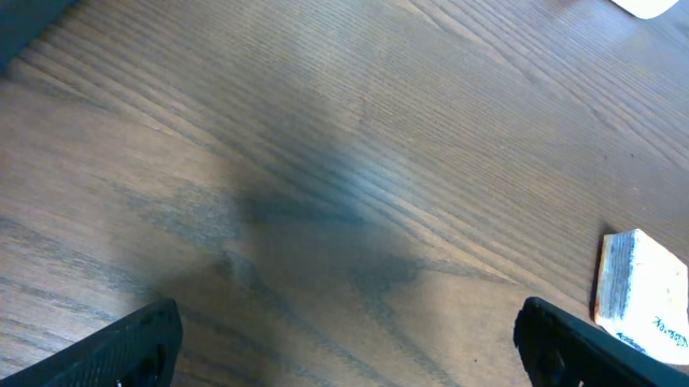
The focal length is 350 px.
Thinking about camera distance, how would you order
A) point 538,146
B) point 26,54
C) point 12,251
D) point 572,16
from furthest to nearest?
point 572,16
point 538,146
point 26,54
point 12,251

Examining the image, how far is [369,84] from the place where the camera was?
0.233m

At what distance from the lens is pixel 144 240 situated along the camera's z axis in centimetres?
15.8

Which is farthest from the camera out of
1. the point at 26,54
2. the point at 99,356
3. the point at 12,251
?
the point at 26,54

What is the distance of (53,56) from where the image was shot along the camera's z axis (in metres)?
0.169

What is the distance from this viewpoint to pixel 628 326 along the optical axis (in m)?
0.214

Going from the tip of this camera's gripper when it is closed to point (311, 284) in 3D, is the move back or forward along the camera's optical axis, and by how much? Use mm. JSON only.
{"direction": "forward", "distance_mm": 83}

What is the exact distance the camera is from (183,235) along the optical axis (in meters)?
0.165

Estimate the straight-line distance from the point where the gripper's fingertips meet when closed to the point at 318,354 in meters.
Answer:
0.087

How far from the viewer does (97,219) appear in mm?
154

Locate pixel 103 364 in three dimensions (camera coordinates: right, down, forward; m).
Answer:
(-0.048, 0.034, 0.068)

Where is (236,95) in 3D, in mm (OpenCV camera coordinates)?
(-62, -56, 197)

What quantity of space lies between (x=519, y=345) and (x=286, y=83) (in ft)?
0.589

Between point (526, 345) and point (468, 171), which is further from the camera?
point (468, 171)

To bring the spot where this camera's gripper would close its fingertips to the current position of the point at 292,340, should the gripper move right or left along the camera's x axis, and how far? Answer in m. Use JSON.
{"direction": "left", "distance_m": 0.025}

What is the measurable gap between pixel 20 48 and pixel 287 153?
0.442 ft

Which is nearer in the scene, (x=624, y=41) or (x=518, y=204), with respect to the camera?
(x=518, y=204)

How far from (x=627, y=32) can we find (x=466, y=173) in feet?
1.063

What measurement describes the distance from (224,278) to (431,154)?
0.485 feet

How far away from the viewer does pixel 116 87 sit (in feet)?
0.575

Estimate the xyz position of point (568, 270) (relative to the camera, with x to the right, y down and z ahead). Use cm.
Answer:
(15.5, 5.3, 24.2)

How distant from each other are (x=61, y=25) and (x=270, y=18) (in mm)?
110

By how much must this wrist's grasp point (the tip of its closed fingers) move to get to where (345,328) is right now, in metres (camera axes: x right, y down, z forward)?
(0.000, 0.034, 0.082)

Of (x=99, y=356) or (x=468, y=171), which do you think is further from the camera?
(x=468, y=171)

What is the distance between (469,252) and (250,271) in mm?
133

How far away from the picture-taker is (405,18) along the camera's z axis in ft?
0.871

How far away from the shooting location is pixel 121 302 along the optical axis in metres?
0.148
